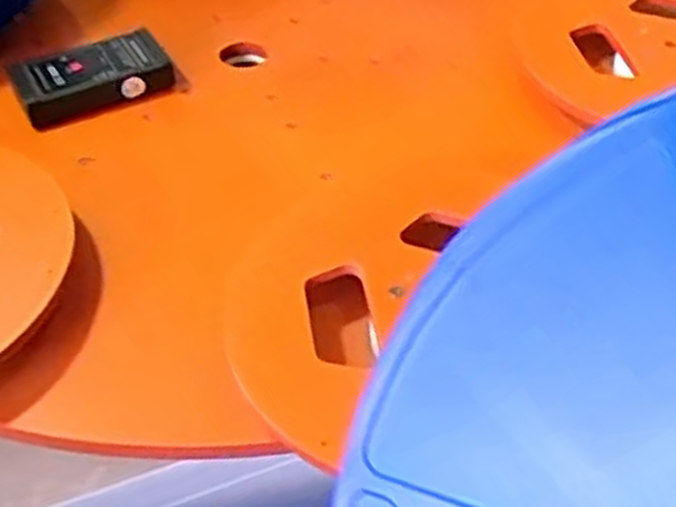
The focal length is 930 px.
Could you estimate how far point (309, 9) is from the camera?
3.216 ft

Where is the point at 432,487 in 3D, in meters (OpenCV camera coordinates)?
(0.032, 0.080, 0.317)

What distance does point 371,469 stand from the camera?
1.075ft

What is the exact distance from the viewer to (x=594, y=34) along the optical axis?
0.854m

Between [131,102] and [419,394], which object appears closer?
[419,394]

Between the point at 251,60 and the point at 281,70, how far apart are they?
0.115 ft

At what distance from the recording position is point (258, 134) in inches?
34.18

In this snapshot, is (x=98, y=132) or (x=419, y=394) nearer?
(x=419, y=394)

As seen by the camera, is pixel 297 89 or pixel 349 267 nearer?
pixel 349 267

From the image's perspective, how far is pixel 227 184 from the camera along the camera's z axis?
2.787 feet

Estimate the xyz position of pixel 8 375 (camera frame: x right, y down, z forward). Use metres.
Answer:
(-0.208, 0.077, 0.594)

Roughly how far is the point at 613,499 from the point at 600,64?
2.108ft

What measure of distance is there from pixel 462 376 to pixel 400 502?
48mm

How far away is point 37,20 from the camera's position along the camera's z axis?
94.4 cm

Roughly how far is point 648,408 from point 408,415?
0.080m

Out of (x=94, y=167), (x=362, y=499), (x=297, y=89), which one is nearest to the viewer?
(x=362, y=499)

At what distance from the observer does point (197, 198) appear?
82.3 cm

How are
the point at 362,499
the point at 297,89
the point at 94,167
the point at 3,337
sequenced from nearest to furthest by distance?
the point at 362,499 < the point at 3,337 < the point at 94,167 < the point at 297,89

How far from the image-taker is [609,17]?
2.859ft

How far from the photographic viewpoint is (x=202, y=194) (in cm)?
82.6

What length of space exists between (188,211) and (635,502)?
0.572 m

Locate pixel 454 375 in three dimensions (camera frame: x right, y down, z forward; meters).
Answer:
(0.040, 0.042, 0.319)

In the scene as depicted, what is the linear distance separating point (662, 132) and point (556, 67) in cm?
77.0
